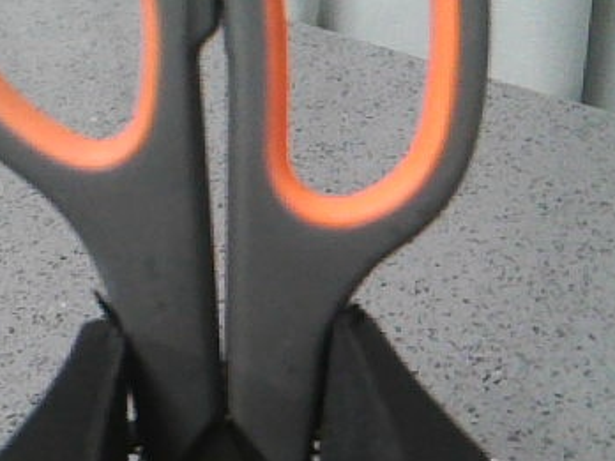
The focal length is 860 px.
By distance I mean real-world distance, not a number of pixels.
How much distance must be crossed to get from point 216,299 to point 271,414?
0.017 m

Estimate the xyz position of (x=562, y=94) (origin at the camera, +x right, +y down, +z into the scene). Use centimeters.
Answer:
(12.7, -6.9, 44.3)

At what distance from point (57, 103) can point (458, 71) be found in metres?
0.358

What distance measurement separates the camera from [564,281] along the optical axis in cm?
32.8

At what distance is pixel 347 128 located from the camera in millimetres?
412

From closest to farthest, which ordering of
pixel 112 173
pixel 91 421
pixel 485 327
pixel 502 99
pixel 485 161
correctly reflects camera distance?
1. pixel 91 421
2. pixel 112 173
3. pixel 485 327
4. pixel 485 161
5. pixel 502 99

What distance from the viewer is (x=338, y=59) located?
466 mm

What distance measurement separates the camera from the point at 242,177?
0.385 ft

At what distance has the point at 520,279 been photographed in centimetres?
32.8

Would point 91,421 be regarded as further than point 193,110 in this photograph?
No

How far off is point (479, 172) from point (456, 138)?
0.895 ft

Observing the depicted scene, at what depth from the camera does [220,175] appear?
0.392 meters

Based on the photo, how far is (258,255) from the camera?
0.115 m

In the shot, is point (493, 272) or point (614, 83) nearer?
point (493, 272)

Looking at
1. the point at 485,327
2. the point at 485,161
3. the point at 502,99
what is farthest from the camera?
the point at 502,99

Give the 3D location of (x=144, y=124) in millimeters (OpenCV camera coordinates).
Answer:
(-22, -14, 113)

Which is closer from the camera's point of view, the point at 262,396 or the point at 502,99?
the point at 262,396

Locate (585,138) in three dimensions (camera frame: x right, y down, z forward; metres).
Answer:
(0.124, -0.042, 0.399)

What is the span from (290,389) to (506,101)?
33.6 cm

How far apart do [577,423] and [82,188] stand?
209mm

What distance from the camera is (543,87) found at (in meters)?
0.444

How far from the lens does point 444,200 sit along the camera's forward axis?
0.366 ft
